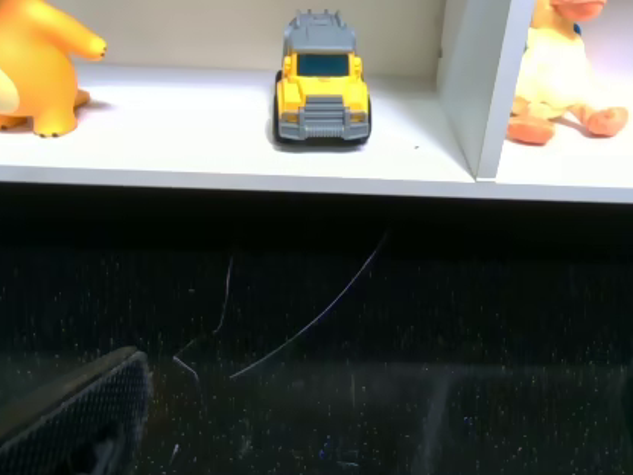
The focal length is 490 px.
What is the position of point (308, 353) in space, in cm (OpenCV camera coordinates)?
(-0.4, 7.0, 29.9)

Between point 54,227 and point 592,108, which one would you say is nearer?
point 592,108

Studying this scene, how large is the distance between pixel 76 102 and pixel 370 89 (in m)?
0.23

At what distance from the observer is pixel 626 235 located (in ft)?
1.33

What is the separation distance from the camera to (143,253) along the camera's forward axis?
0.39 meters

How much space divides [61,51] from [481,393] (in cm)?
32.5

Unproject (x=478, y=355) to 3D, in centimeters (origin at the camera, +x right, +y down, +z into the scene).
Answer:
(10.0, 7.3, 29.7)

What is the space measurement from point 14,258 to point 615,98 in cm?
49.0

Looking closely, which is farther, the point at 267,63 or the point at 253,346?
the point at 267,63

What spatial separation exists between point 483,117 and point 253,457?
0.22m

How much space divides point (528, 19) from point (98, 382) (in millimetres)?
250

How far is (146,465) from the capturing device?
0.792 feet

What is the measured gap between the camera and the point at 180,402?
0.27 m

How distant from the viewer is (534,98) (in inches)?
12.92

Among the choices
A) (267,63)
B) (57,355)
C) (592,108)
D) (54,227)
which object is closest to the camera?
(57,355)

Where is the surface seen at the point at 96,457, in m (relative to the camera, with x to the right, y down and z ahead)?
(-0.037, 0.037, 0.086)

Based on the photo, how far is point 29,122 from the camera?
344 millimetres

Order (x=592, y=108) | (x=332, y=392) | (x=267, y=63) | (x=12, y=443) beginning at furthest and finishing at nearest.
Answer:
(x=267, y=63), (x=592, y=108), (x=332, y=392), (x=12, y=443)

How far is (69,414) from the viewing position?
0.256 feet

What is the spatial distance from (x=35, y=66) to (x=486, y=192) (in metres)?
0.28

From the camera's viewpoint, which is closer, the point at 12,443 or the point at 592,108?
the point at 12,443

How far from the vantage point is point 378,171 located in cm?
29.4

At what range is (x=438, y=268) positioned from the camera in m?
0.37
